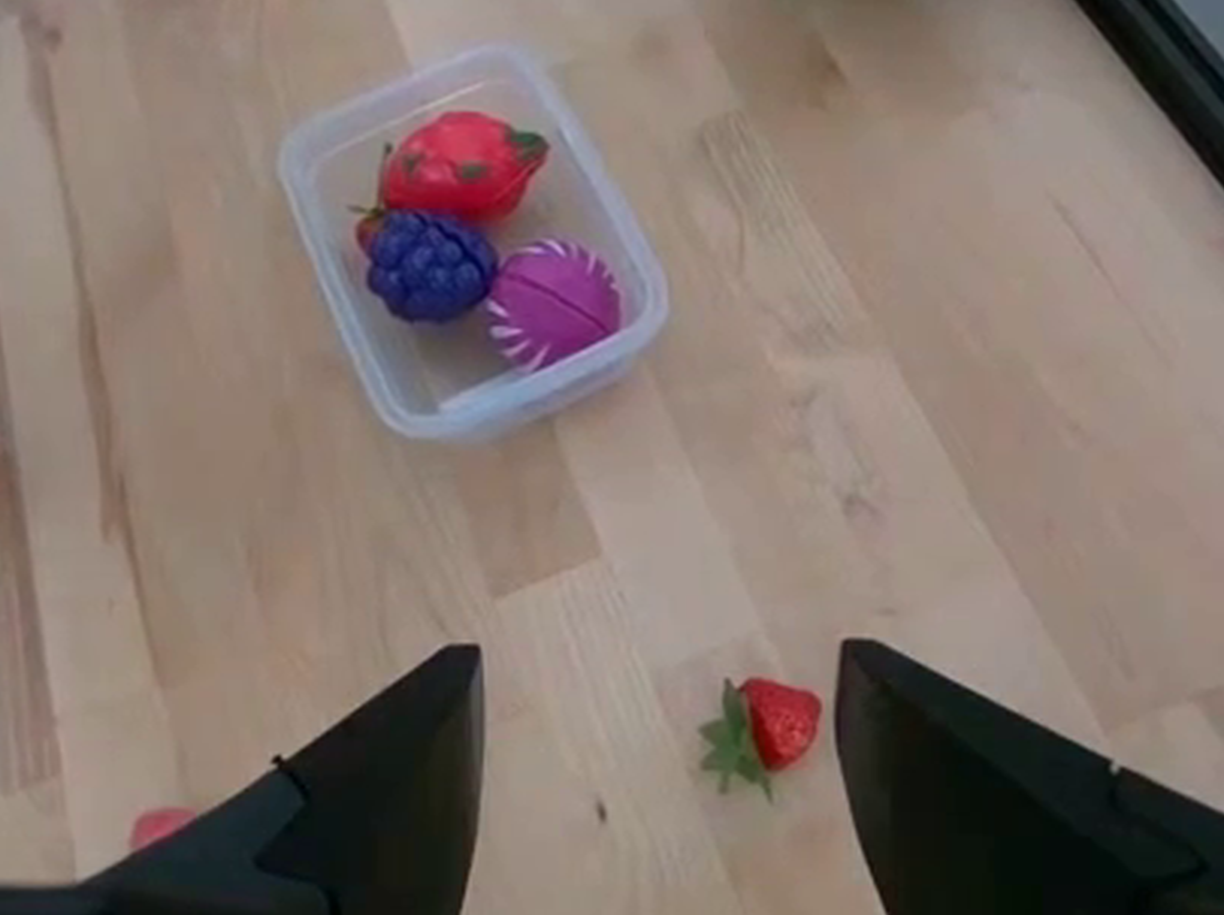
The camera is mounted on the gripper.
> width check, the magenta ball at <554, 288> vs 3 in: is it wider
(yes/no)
No
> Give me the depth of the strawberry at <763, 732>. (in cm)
33.4 cm
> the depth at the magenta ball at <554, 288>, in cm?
38.2 cm
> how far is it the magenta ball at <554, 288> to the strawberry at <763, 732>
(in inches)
7.2 in
